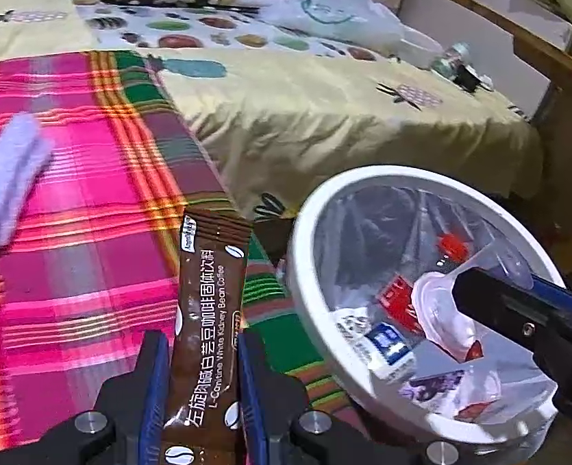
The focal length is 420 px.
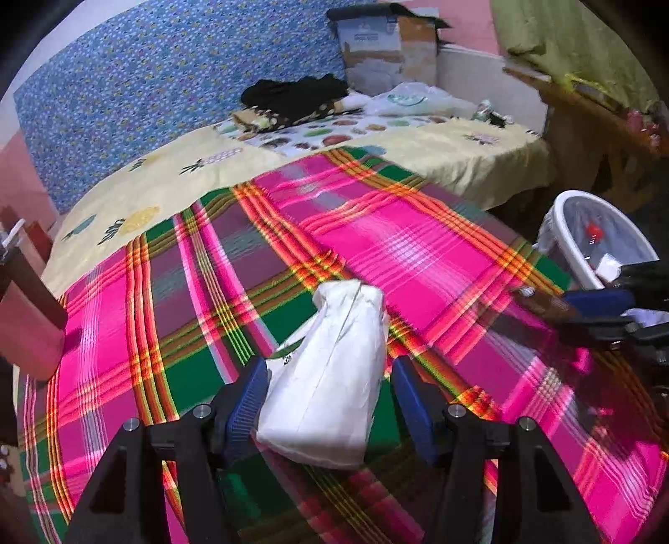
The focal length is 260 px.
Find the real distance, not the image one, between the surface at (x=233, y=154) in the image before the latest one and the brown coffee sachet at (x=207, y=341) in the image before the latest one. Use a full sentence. As the crow flies, the surface at (x=233, y=154) in the image before the latest one to the brown coffee sachet at (x=207, y=341) in the image before the latest one is 508 millimeters.
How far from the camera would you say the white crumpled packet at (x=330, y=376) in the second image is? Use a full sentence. The z-distance from the camera to the white crumpled packet at (x=330, y=376) in the second image is 101 millimeters.
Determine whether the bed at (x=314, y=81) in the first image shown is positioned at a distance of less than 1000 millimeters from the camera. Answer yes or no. yes
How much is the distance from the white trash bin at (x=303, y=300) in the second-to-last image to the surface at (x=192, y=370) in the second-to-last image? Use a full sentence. The straight-line distance between the white trash bin at (x=303, y=300) in the second-to-last image and the surface at (x=192, y=370) in the second-to-last image is 133 millimeters.
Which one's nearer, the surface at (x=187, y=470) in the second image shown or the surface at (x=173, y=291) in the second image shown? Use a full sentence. From the camera's viewpoint, the closer of the surface at (x=187, y=470) in the second image shown and the surface at (x=173, y=291) in the second image shown is the surface at (x=187, y=470) in the second image shown.
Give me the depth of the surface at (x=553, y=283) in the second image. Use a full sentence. Looking through the camera, the surface at (x=553, y=283) in the second image is about 153 millimeters away.
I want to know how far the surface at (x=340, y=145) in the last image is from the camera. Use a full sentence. The distance between the lens and the surface at (x=340, y=145) in the last image is 555 millimeters.
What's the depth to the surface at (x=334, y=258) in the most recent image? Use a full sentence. From where the picture was taken, the surface at (x=334, y=258) in the most recent image is about 181 millimeters away.
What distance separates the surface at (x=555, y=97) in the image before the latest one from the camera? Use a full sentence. Seen from the camera, the surface at (x=555, y=97) in the image before the latest one lies at a depth of 965 millimeters.
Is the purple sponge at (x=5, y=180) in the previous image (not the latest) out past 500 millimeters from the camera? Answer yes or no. no
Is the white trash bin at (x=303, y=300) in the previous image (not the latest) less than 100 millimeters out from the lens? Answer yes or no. no
